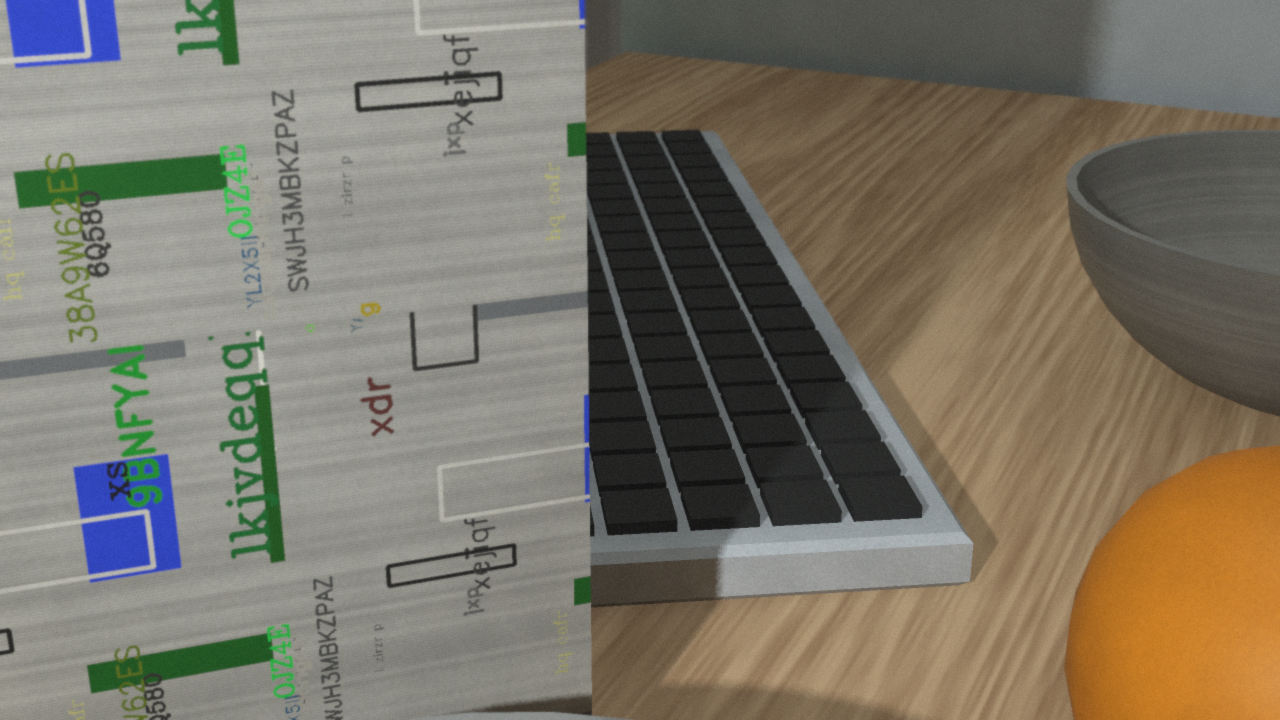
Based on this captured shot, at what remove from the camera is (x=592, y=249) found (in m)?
0.550

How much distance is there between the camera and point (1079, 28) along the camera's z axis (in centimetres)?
82.1

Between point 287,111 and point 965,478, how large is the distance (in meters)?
0.239

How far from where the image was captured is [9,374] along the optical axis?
25.0 centimetres

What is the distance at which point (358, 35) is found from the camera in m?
0.249

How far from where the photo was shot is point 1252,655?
25.1cm

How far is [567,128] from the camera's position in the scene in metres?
0.266

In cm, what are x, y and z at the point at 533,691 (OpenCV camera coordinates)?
(-2.0, 6.1, 30.4)

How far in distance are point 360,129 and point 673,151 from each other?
16.25 inches

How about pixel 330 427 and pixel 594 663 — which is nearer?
pixel 330 427

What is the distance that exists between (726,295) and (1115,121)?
0.341 m

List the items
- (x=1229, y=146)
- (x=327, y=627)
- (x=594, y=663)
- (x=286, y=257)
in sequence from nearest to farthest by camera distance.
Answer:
(x=286, y=257) → (x=327, y=627) → (x=594, y=663) → (x=1229, y=146)

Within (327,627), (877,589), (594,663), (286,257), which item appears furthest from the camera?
(877,589)

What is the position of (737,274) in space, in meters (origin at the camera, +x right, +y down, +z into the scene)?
(0.031, -0.027, 0.527)

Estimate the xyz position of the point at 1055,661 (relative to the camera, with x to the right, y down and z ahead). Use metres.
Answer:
(0.089, 0.064, 0.353)

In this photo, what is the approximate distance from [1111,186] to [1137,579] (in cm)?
27.7

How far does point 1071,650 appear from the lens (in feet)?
0.942

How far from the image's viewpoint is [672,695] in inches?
13.44

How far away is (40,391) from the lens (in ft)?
0.829

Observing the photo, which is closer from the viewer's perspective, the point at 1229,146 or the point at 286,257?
the point at 286,257

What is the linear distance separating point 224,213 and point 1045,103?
0.619 meters

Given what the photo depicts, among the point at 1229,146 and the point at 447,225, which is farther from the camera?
the point at 1229,146

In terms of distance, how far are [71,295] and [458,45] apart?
2.74 inches
